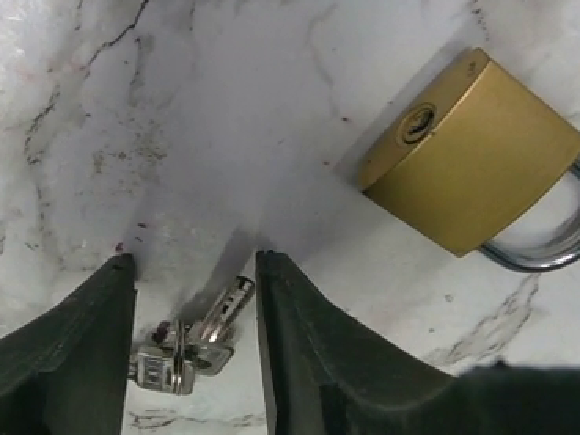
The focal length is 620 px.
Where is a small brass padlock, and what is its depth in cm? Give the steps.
Location: (477, 149)
Edge pixels: (443, 245), (554, 113)
Size in the image = sqrt((554 - 443)**2 + (245 - 113)**2) = 172 px
Real size ~ 3.6 cm
Distance = focal length * real size / size in the image = 620 * 3.6 / 172 = 13.0 cm
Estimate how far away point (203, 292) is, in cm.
15.6
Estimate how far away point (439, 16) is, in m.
0.122
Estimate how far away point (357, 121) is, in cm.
13.3
